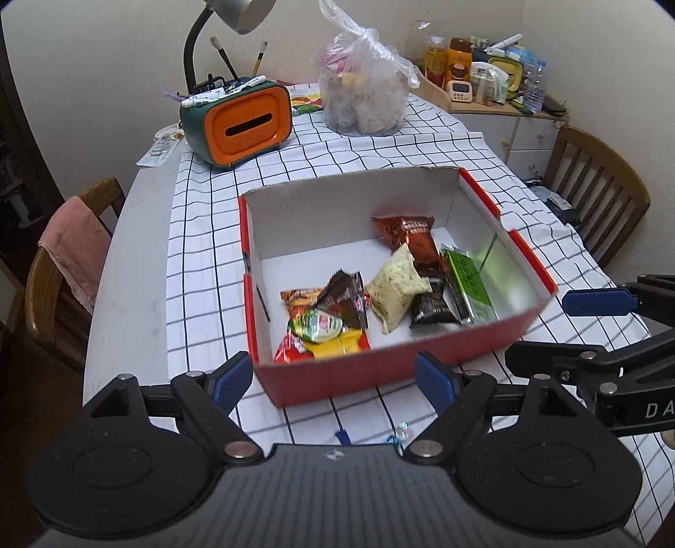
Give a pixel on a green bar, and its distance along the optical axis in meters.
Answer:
(468, 287), 0.340 meters

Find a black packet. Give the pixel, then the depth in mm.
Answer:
[432,305], 325 mm

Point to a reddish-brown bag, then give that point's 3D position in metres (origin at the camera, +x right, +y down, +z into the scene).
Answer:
(411, 235), at (0.091, -0.053, 0.362)

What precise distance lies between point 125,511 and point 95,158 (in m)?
1.15

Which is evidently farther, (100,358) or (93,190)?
(93,190)

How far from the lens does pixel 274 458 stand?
5.7 centimetres

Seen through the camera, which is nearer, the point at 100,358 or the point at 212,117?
the point at 100,358

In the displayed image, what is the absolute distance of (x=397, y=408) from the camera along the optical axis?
0.945ft

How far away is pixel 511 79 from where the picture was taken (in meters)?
0.82

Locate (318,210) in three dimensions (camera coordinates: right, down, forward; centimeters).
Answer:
(-1.9, -8.5, 37.5)

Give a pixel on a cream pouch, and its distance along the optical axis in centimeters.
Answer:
(396, 287), 31.5 centimeters

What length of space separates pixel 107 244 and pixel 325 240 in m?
0.52

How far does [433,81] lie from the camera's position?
0.76 m

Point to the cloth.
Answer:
(202, 261)

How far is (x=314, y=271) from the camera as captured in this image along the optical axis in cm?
39.7

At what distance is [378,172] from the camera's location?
1.165 ft

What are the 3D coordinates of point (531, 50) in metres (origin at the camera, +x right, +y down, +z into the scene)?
(0.768, -0.897, 0.797)

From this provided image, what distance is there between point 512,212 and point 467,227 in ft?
0.47

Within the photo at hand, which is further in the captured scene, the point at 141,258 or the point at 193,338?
the point at 141,258

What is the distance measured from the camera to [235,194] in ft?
1.68

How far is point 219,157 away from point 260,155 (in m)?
0.09

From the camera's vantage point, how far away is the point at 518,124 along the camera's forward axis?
0.80 meters

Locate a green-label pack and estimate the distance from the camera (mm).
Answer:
(319, 324), 297 mm
